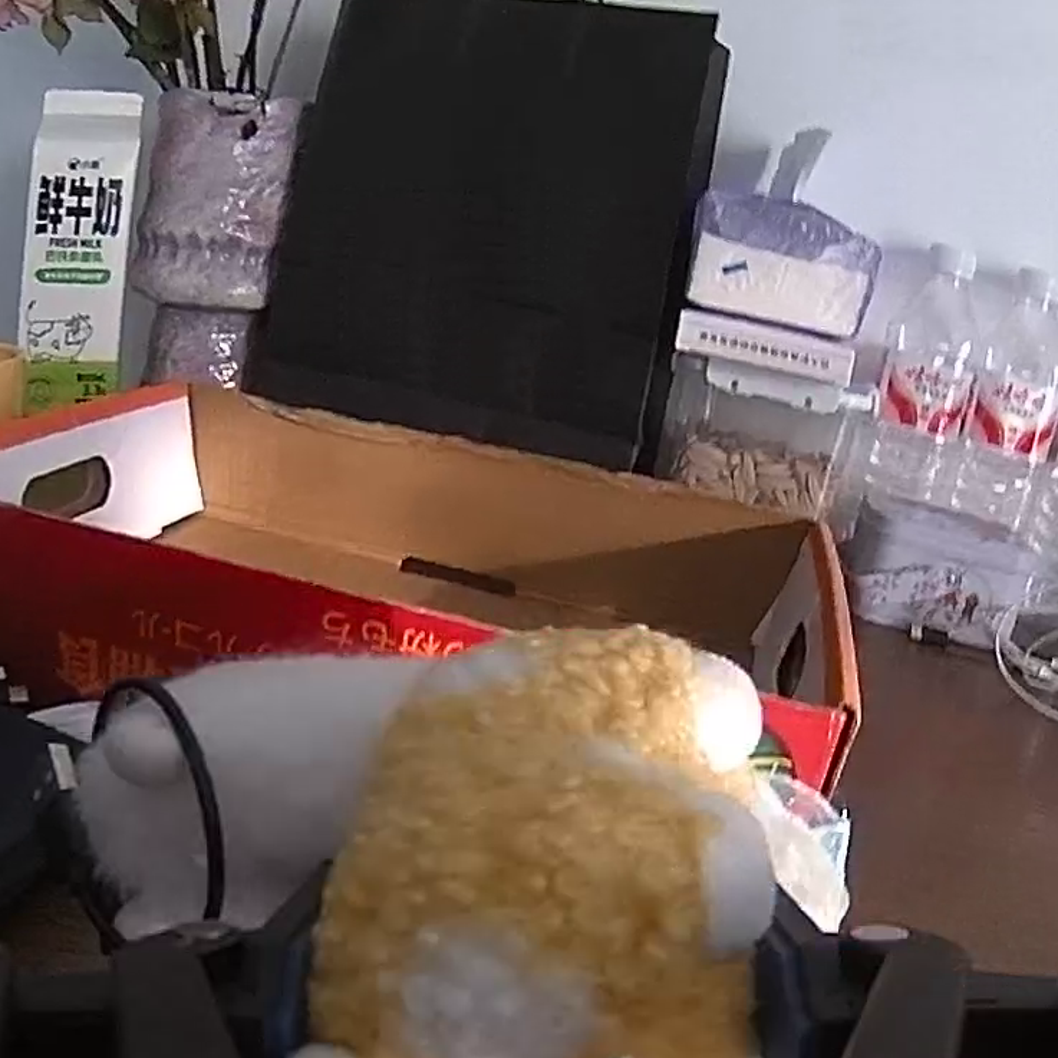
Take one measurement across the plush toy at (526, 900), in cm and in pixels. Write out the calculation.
True span ≈ 4.7 cm
Edge pixels: (323, 899), (772, 902)
Span in pixels = √((772 - 323)² + (902 - 899)²) = 449 px
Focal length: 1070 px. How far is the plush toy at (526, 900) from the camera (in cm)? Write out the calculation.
Depth = focal length · true span / span in pixels = 1070 · 4.7 / 449 = 11.2 cm
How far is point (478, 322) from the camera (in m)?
0.63
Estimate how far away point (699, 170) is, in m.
0.58
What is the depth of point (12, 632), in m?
0.32
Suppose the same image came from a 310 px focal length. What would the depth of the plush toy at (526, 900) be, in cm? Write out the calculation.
Depth = focal length · true span / span in pixels = 310 · 4.7 / 449 = 3.2 cm
